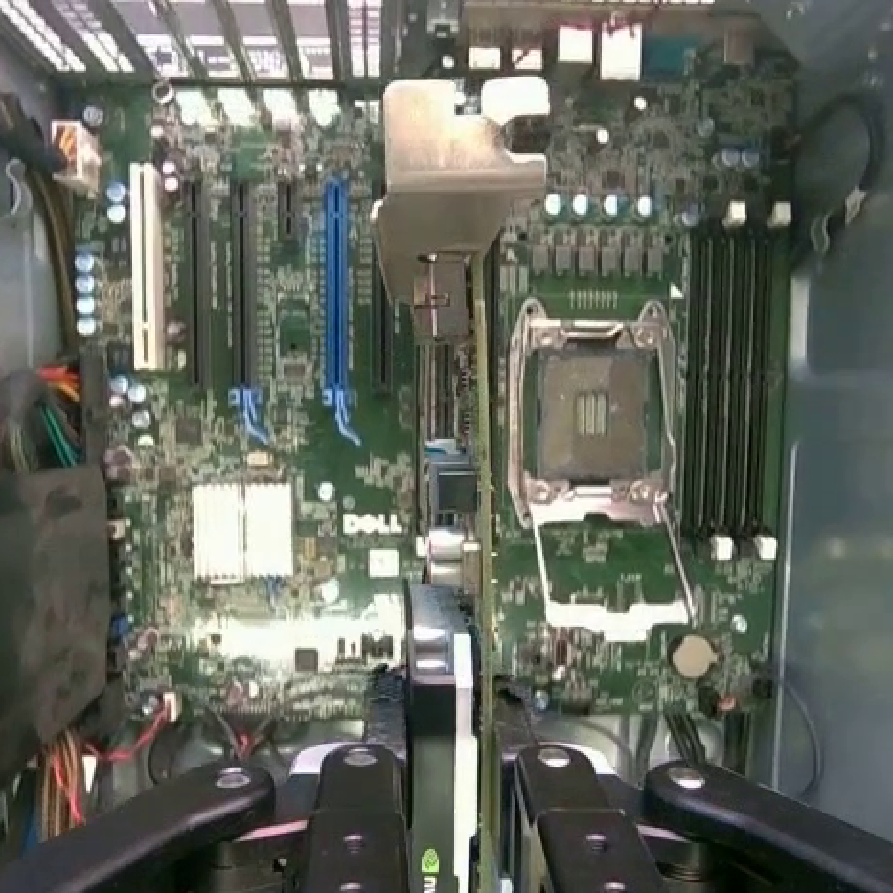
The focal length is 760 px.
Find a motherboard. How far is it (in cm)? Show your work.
Pixel: (290, 439)
Endpoints: (106, 386), (781, 371)
Span in the image = sqrt((781 - 106)^2 + (386 - 371)^2) = 675 px
Physical span ≈ 30.5 cm
Depth = focal length * physical span / span in the image = 760 * 30.5 / 675 = 34.3 cm
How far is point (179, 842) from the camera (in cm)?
8.6
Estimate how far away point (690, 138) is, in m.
0.34
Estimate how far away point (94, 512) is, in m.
0.31
